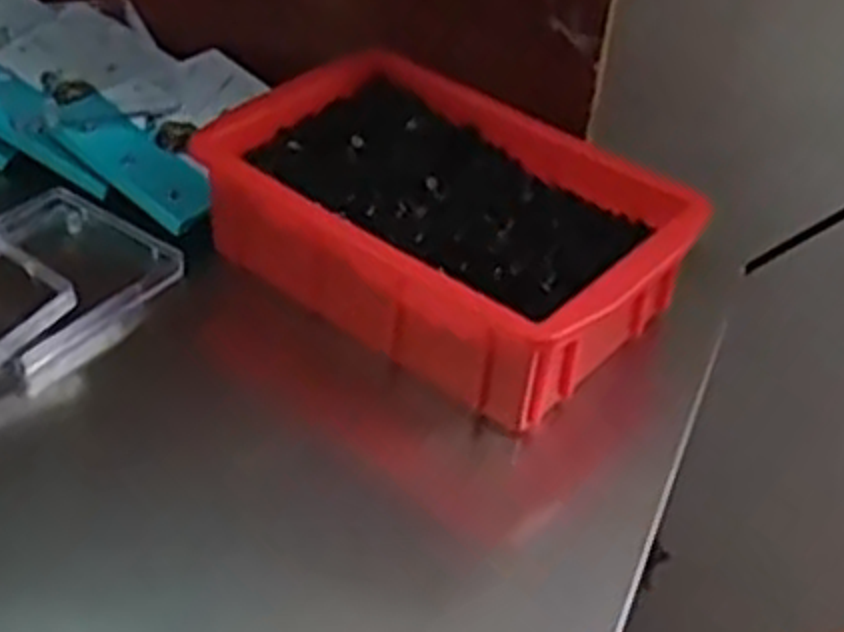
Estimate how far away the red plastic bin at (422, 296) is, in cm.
53.3
